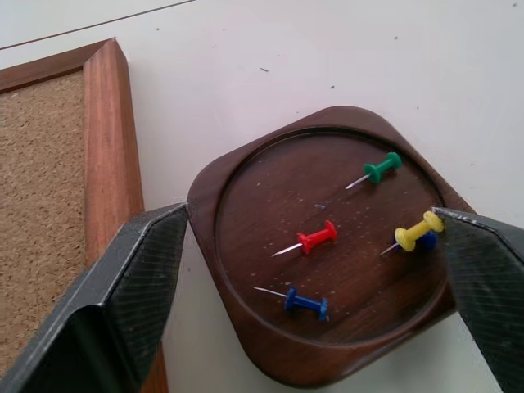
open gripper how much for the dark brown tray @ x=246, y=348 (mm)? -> 99
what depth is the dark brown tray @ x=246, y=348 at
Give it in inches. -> 4.0
